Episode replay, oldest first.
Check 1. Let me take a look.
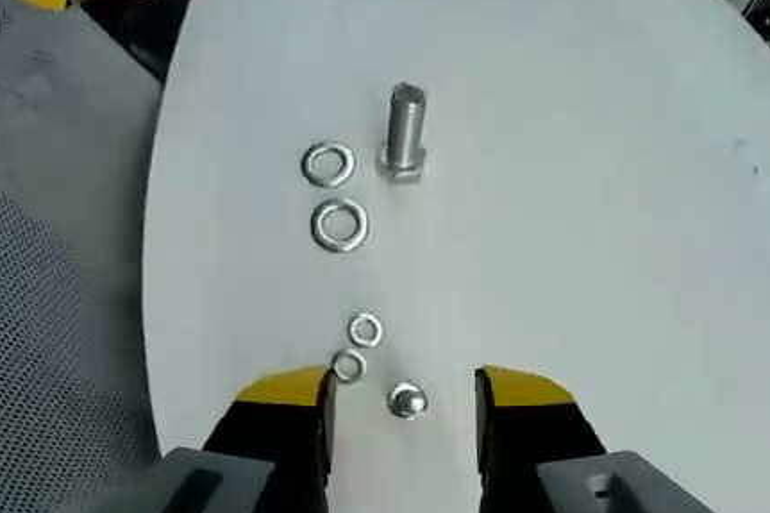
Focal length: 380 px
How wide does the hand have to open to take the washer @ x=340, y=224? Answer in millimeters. 35 mm
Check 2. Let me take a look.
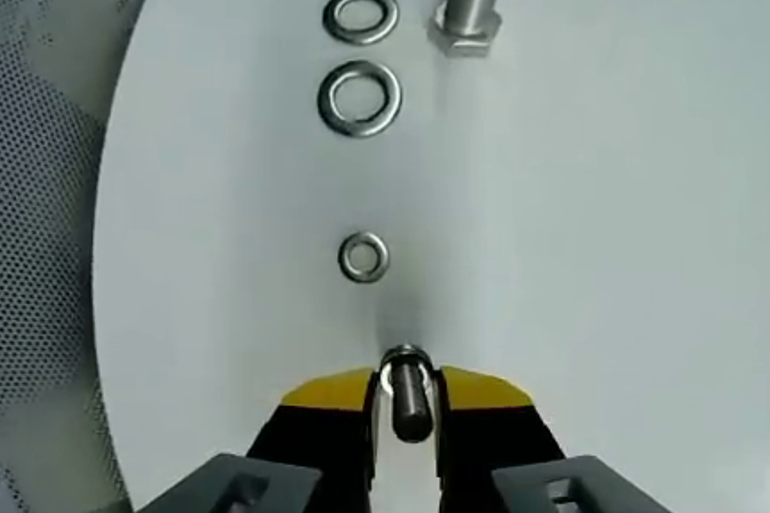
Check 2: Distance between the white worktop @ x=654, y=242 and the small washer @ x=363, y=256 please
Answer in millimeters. 132 mm
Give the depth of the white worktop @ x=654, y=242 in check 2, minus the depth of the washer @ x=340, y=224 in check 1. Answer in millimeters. -91 mm
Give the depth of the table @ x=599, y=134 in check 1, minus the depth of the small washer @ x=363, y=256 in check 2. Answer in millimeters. 141 mm
